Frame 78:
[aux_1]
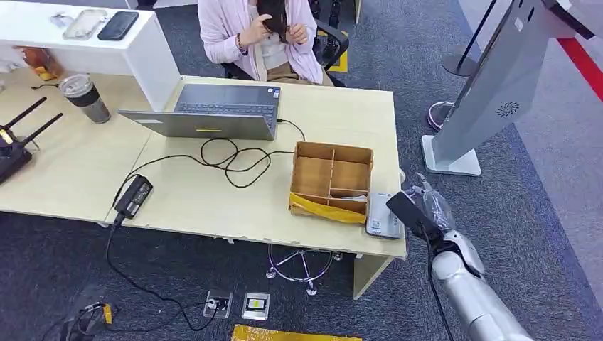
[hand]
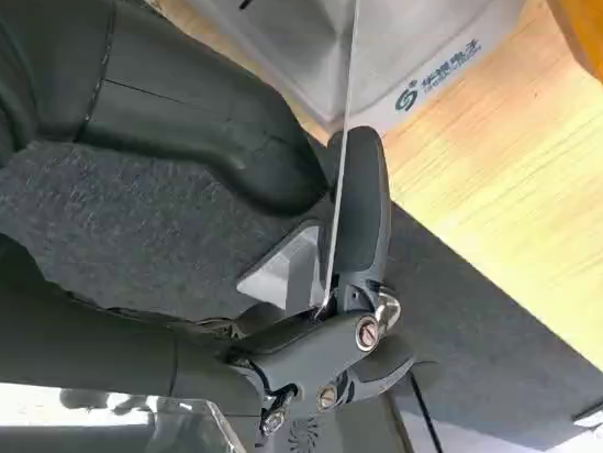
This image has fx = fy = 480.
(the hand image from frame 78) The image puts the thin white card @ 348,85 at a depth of 17 cm.
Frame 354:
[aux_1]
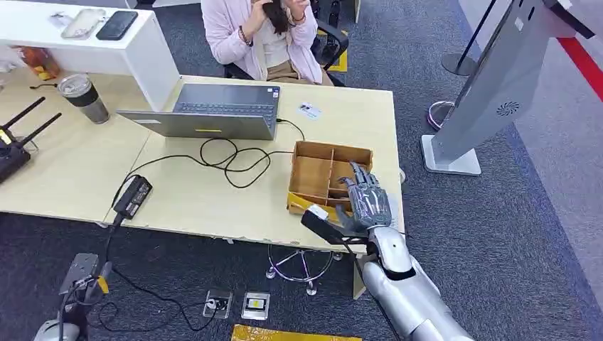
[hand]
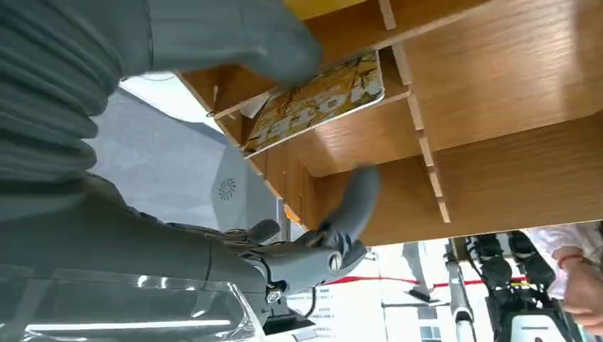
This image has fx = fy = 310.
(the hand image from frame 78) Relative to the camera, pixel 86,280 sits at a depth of 128 cm.
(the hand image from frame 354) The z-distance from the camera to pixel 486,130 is 20 cm.
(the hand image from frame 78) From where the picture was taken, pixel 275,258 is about 132 cm away.
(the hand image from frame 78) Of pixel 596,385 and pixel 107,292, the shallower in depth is pixel 107,292.
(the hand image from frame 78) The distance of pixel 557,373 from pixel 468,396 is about 51 cm.
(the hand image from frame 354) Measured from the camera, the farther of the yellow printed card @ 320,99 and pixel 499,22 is pixel 499,22.
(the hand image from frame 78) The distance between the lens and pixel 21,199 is 108 cm.
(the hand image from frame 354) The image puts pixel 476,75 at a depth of 17 cm.
